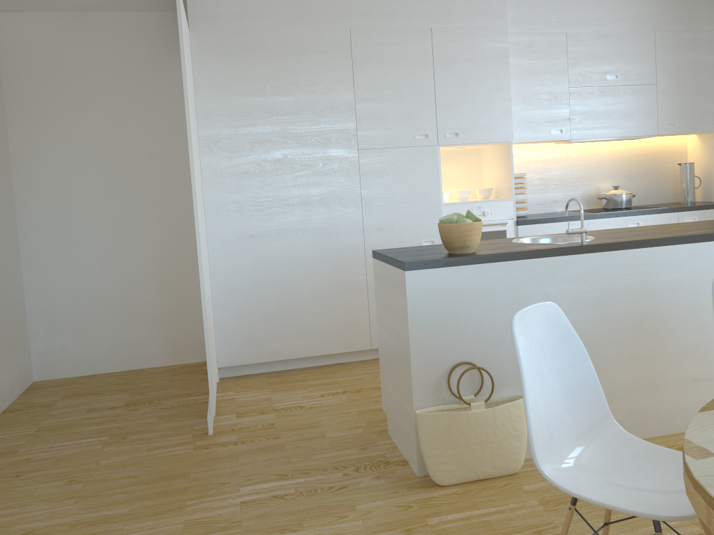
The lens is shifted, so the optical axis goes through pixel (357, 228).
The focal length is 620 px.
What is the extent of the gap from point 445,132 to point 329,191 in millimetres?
971

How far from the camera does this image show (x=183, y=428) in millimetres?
3466

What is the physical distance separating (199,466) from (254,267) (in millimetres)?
1597

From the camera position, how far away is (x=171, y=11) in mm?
4670

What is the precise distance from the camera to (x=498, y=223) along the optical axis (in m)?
4.65

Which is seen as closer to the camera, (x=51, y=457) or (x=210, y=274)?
(x=51, y=457)

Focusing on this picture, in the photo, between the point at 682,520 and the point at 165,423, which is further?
the point at 165,423

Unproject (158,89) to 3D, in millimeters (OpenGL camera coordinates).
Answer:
(-1504, 1056, -4679)

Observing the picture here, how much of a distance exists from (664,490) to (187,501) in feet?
6.21

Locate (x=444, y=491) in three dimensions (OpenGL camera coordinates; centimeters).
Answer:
(36, -109, -256)

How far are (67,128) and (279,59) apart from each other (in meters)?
1.68

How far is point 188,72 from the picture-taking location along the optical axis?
3.51m

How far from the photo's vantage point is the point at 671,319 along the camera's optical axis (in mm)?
2932

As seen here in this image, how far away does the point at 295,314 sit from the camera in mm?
4375

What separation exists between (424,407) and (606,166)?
3.64m

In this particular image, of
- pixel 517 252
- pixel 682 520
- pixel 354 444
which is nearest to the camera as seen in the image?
pixel 682 520

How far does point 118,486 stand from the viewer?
281 centimetres

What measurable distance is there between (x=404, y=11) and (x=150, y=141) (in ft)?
6.95

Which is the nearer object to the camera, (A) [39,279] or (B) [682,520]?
(B) [682,520]

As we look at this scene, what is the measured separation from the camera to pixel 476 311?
2722mm

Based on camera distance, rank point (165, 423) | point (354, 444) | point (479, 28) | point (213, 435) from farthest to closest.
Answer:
point (479, 28)
point (165, 423)
point (213, 435)
point (354, 444)

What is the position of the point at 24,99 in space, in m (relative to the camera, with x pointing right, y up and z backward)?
(-2.42, 0.94, -4.49)

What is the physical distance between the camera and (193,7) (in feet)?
13.5
